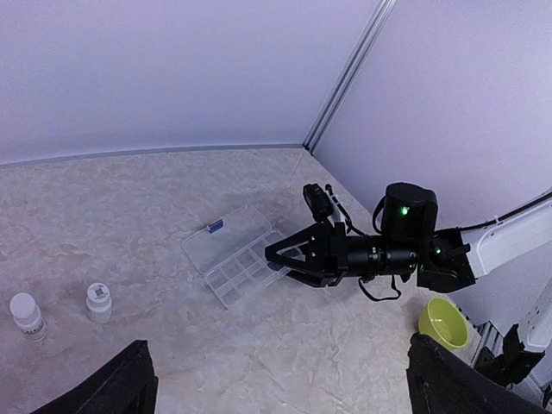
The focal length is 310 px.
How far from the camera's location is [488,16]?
0.498 metres

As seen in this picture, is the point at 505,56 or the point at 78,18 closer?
the point at 78,18

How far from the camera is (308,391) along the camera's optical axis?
13.36 inches

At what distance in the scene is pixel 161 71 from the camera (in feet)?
1.653

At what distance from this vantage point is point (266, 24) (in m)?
0.559

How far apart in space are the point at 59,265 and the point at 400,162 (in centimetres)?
77.1

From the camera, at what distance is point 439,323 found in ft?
1.688

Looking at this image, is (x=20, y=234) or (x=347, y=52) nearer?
(x=20, y=234)

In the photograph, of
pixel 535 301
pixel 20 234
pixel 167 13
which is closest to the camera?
pixel 20 234

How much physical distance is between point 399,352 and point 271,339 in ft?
0.763

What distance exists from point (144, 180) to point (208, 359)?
1.076 feet

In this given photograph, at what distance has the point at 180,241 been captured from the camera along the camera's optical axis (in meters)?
0.444

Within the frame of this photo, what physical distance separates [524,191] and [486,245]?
37.1 cm

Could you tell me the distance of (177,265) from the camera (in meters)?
0.410

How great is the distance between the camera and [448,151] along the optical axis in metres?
0.652

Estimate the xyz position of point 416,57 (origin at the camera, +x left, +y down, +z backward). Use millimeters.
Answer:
(-359, -387, -665)

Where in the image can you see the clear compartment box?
[233, 256]

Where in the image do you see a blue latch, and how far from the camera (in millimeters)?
(215, 226), 481 millimeters

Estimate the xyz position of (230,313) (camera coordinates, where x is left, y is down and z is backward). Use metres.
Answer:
(0.062, 0.142, -0.388)
